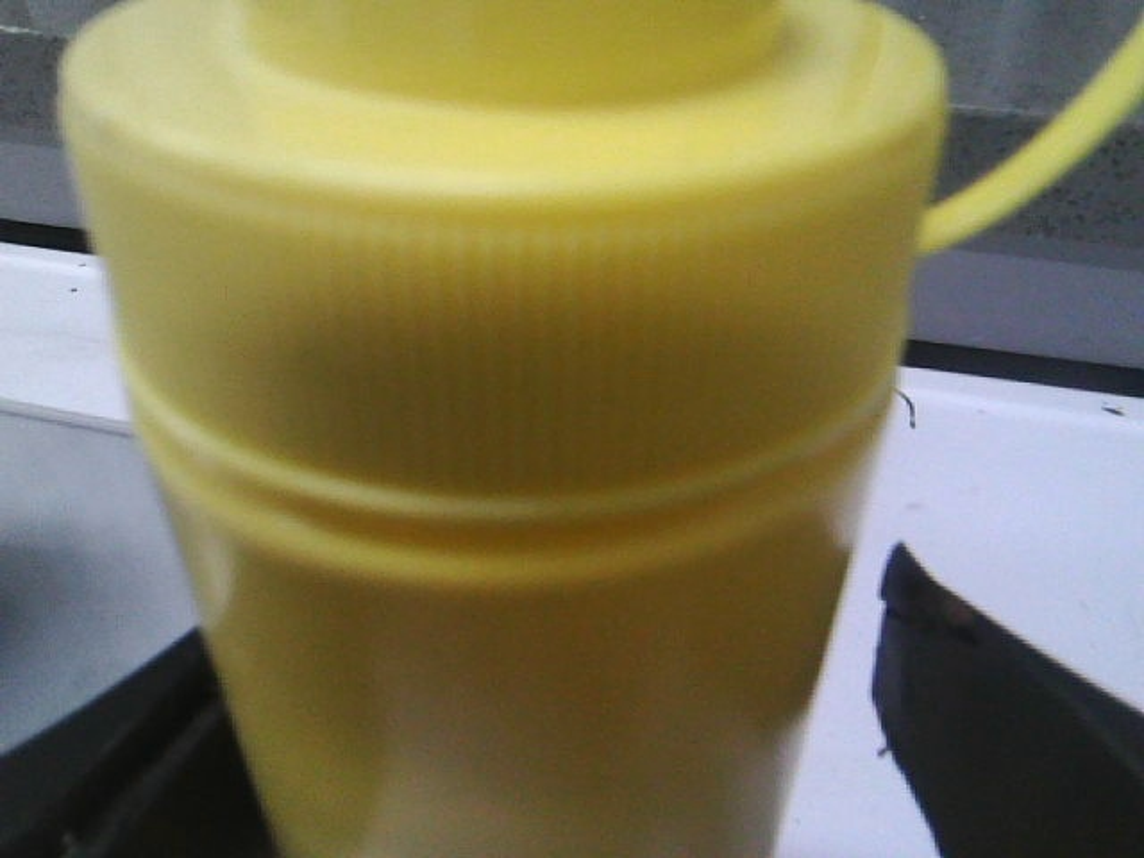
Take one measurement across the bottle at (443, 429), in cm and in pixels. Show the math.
True span ≈ 16.0 cm
Edge pixels: (138, 429), (876, 429)
Apparent span = 876 - 138 = 738 px
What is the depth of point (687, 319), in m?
0.141
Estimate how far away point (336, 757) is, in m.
0.097
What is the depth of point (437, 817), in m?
0.096
